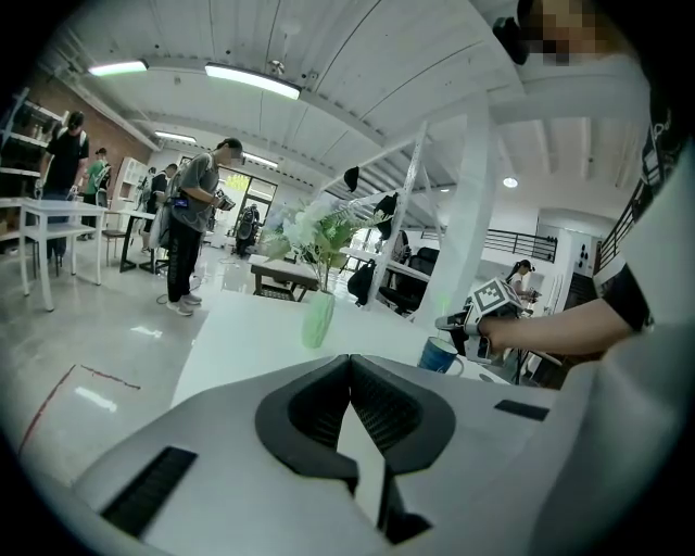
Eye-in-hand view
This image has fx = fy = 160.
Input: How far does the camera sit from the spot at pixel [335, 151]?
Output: 326.5cm
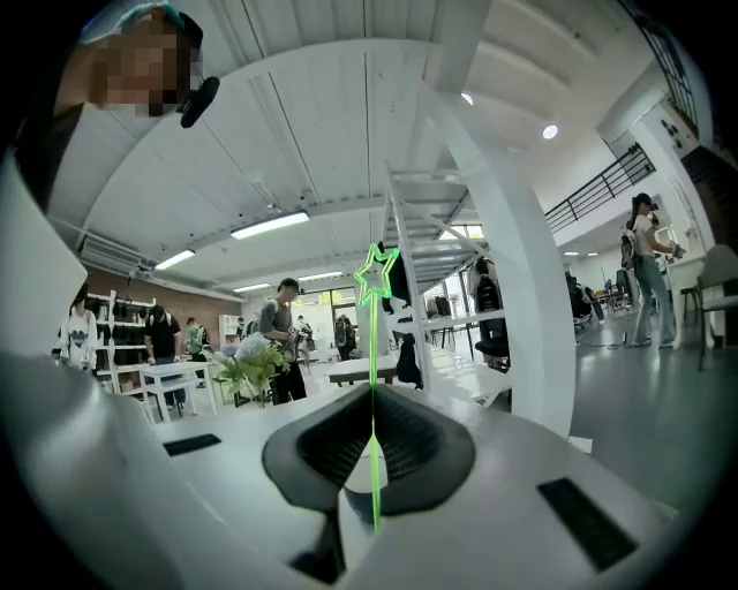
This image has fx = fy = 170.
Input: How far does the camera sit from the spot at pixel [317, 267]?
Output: 497.2cm
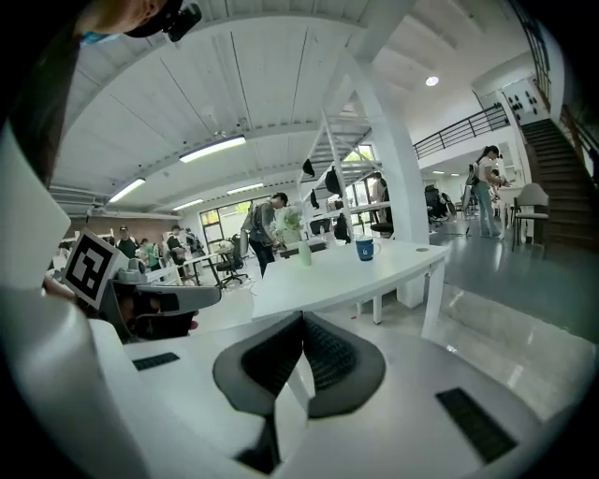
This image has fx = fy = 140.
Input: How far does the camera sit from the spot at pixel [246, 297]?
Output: 257.3cm
